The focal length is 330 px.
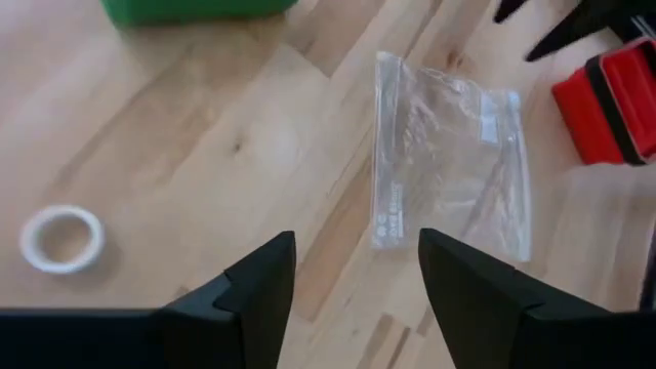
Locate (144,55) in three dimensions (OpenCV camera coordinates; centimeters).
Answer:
(-12.0, -8.5, 21.3)

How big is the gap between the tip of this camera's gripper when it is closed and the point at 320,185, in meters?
0.136

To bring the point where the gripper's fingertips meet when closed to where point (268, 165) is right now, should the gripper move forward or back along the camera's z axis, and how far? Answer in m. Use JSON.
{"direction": "forward", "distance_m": 0.122}

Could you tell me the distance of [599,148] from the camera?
33.6 cm

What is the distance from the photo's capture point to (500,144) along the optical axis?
0.316m

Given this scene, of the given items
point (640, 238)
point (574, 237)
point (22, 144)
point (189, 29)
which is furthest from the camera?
point (640, 238)

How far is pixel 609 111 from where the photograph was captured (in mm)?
313

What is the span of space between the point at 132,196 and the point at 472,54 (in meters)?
0.315

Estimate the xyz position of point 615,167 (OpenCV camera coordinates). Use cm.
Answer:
(33.0, -2.3, 38.0)

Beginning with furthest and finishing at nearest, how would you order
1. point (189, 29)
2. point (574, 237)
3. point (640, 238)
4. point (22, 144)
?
point (640, 238)
point (574, 237)
point (189, 29)
point (22, 144)

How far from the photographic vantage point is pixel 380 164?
0.867 feet

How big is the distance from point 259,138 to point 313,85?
0.061m

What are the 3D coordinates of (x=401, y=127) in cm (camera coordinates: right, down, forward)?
(5.9, -5.0, 27.7)

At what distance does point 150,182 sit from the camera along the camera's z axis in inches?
7.99

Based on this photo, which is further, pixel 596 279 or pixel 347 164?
pixel 596 279

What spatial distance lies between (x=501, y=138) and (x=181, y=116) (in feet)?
0.921

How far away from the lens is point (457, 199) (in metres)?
0.287

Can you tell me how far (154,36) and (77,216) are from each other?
123 millimetres

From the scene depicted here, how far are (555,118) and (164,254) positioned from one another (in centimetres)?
39.2

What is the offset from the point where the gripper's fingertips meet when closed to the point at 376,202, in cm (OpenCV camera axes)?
(2.6, -0.8, 14.8)

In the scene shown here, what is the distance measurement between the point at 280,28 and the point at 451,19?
174mm

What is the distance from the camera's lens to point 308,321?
0.225 metres

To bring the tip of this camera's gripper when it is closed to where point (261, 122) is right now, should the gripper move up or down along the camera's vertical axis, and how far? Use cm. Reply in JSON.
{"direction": "up", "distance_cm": 6.5}

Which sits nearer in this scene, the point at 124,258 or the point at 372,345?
the point at 124,258

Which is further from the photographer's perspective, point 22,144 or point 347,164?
point 347,164

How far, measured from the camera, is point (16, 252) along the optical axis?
0.573 ft

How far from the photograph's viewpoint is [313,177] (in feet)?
0.794
